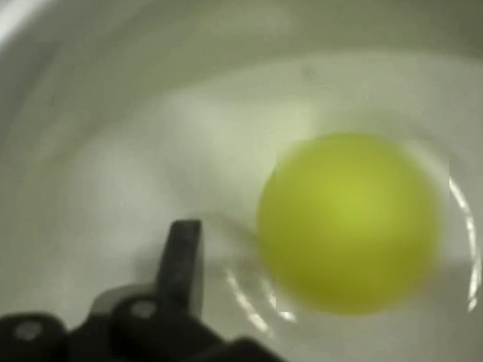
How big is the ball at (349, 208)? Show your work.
Physical span ≈ 4.2 cm
Edges: (349, 132), (349, 314)
Span in the image = 314 − 132 = 182 px
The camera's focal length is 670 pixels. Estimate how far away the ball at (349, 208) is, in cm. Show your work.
Depth = focal length × physical span / span in the image = 670 × 4.2 / 182 = 15.5 cm
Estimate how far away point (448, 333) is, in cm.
17.2
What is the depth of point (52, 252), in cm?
14.9
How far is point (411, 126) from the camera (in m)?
0.160
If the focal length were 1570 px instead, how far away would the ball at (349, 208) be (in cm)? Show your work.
Depth = focal length × physical span / span in the image = 1570 × 4.2 / 182 = 36.2 cm
